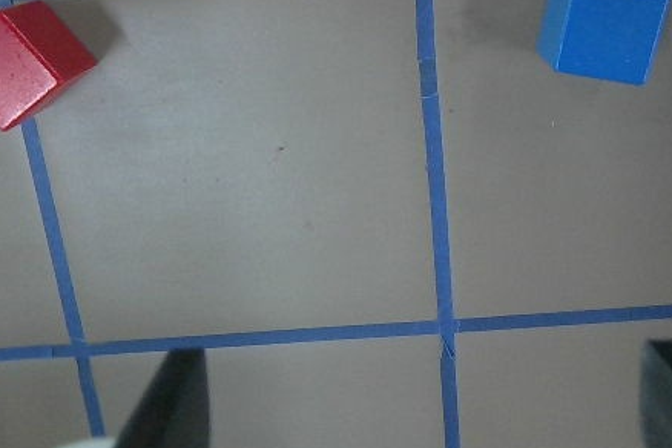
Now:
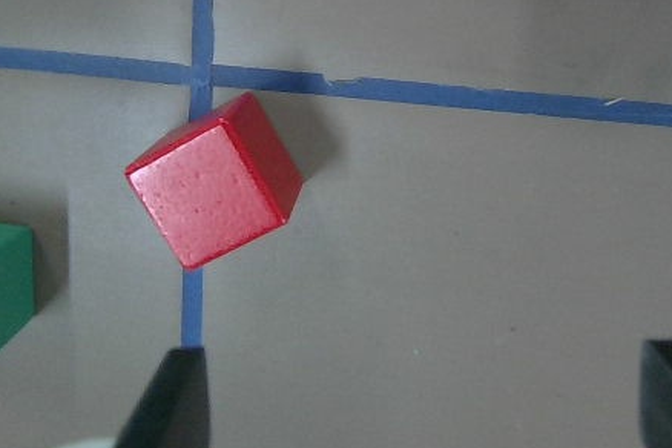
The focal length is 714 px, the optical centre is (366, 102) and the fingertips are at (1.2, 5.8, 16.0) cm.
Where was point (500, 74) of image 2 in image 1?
out of view
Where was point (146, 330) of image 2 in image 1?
[10, 200]
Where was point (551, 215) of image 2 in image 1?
[285, 52]
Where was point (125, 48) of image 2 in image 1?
out of view
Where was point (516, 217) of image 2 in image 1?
[260, 58]
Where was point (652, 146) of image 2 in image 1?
out of view
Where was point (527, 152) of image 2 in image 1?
[255, 7]
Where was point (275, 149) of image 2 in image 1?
[63, 36]
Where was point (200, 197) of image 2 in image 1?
out of view
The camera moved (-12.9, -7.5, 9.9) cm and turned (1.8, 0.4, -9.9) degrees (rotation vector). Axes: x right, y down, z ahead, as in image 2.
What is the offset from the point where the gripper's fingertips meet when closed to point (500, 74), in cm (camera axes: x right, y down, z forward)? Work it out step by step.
Match in image 1: out of view, so can't triangulate
Depth: about 31.0 cm
Right of the camera = (x - centre x) * depth / focal length = (500 - 366) * 31.0 / 714 = 5.8 cm
Down from the camera = (y - centre y) * depth / focal length = (74 - 102) * 31.0 / 714 = -1.2 cm
Offset = (right, down, depth) - fingertips = (5.8, -1.2, 31.0) - (1.2, 5.8, 16.0) = (4.6, -7.0, 15.0) cm
Would closing now pinch that exact spot? no
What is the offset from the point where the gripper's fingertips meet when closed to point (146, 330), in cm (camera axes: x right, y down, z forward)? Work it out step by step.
Match in image 1: (10, 200)
Lens distortion: small
Corrected for the turn = (10, 200) rotated by (-1.8, -0.4, 9.9) degrees = (-11, 160)
Shift in y = 160 - 330 = -170 px
Pixels from centre = 160 - 102 = 58 px
Depth = (focal length * move down - pixels from centre * move ahead) / shift = (714 * (-7.5) - 58 * 9.9) / (-170) = (-5355 - 574.2) / (-170) = -5929.2 / (-170) = 34.9 cm
Right of the camera = (x - centre x) * depth / focal length = (146 - 366) * 34.9 / 714 = -10.8 cm
Down from the camera = (y - centre y) * depth / focal length = (330 - 102) * 34.9 / 714 = 11.1 cm
Offset = (right, down, depth) - fingertips = (-10.8, 11.1, 34.9) - (1.2, 5.8, 16.0) = (-12.0, 5.3, 18.9) cm
Would closing now pinch that exact spot? no
